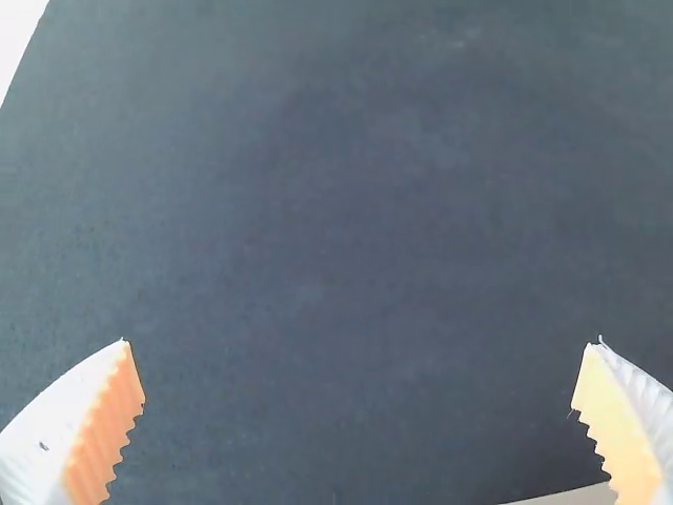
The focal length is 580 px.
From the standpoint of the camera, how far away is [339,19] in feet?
1.706

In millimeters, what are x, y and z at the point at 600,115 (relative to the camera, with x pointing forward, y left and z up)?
(462, -212, 131)

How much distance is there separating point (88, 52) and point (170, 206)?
0.256 metres

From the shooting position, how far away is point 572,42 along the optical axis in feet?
1.685

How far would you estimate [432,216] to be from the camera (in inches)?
15.96

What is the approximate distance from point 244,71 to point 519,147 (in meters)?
0.246

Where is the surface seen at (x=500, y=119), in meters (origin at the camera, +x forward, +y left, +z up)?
(0.454, -0.113, 0.118)

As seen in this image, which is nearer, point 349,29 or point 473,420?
point 473,420

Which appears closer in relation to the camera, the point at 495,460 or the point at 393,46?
the point at 495,460

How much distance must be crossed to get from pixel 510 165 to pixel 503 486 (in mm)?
240

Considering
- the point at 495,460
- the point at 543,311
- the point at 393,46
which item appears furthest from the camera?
the point at 393,46

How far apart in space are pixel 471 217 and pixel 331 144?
12.1 centimetres

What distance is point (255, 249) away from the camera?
39.1cm

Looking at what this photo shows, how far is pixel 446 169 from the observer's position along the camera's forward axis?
1.399ft

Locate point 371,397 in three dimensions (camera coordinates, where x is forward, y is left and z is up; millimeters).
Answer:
(341, -5, -80)

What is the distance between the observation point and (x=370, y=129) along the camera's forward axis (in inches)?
17.51

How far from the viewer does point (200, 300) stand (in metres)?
0.371

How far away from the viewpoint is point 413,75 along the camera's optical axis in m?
0.478

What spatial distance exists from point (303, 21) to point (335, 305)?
0.994ft

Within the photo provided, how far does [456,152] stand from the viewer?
0.435 meters

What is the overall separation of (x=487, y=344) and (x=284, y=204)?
0.561ft

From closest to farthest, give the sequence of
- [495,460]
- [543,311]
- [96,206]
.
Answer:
[495,460] → [543,311] → [96,206]

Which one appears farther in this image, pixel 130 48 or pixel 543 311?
pixel 130 48
